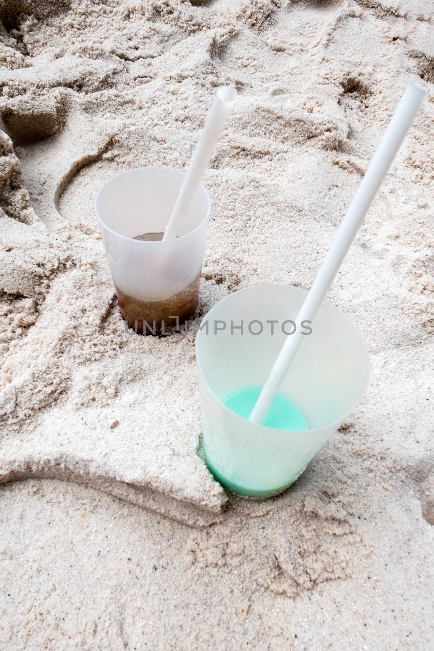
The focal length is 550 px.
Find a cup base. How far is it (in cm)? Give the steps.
Position in the image: (243, 489)
Edge pixels: (210, 472), (284, 490)
Size in pixels = √((284 - 210)² + (490 - 472)²) = 76 px
Physical size ≈ 4.3 cm
Depth = focal length · physical size / size in pixels = 550 · 4.3 / 76 = 31.1 cm
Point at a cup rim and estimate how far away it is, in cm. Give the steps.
Position in the image: (274, 429)
Edge pixels: (202, 319), (354, 407)
Size in pixels = √((354 - 202)² + (407 - 319)²) = 176 px
Physical size ≈ 8.1 cm
Depth = focal length · physical size / size in pixels = 550 · 8.1 / 176 = 25.3 cm
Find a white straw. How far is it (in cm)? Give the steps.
Position in the image: (343, 240)
Edge pixels: (254, 420), (418, 86)
Size in pixels = √((418 - 254)² + (420 - 86)²) = 372 px
Physical size ≈ 14.2 cm
Depth = focal length · physical size / size in pixels = 550 · 14.2 / 372 = 21.0 cm
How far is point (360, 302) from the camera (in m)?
0.418
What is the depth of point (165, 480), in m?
0.302
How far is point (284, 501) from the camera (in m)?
0.311
